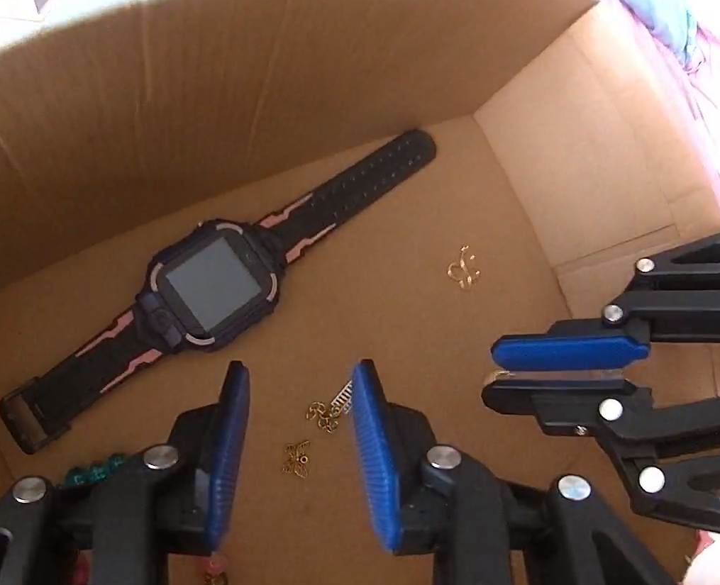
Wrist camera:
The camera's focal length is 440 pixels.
Check whether the cardboard box located at (82, 135) lies at a greater depth than the surface at (641, 169). Yes or no?

no

So how far away from us is the surface at (498, 325) in this picture?

approx. 21.6 cm

The surface at (250, 561) is how far from the camera?

approx. 14.9 cm

Is the surface at (26, 393) nearer the camera than the surface at (533, 499), or is it the reverse?

the surface at (533, 499)

Is it the case that the surface at (380, 310) lies farther from the camera than the surface at (640, 350)? Yes or no?

yes

